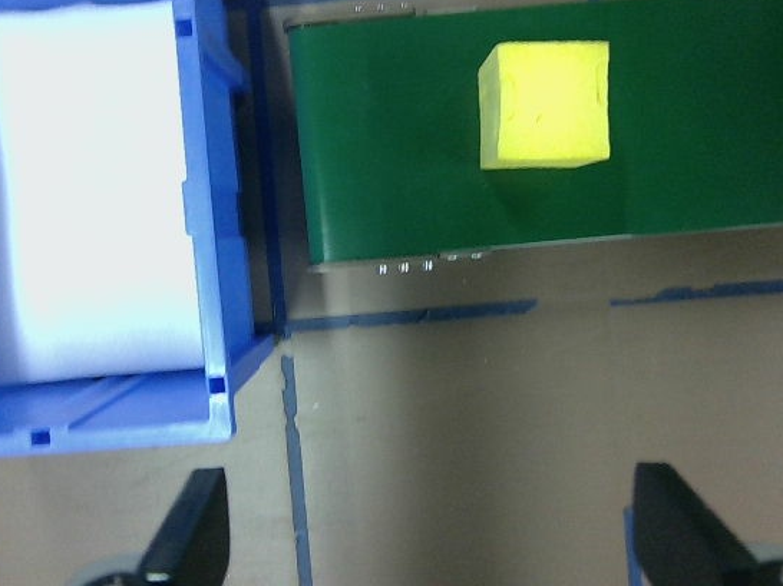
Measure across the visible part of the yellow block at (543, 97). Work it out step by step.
Actual size ≈ 6.5 cm
Opposite edges: (543, 42), (543, 166)
Size in the image = 166 − 42 = 124 px
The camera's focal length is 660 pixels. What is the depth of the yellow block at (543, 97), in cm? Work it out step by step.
Depth = focal length × actual size ÷ size in the image = 660 × 6.5 ÷ 124 = 34.6 cm
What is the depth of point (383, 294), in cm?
47.7
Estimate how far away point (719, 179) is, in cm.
39.7
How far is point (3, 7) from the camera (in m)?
0.457
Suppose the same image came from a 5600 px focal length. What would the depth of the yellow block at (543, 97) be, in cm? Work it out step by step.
Depth = focal length × actual size ÷ size in the image = 5600 × 6.5 ÷ 124 = 293.5 cm
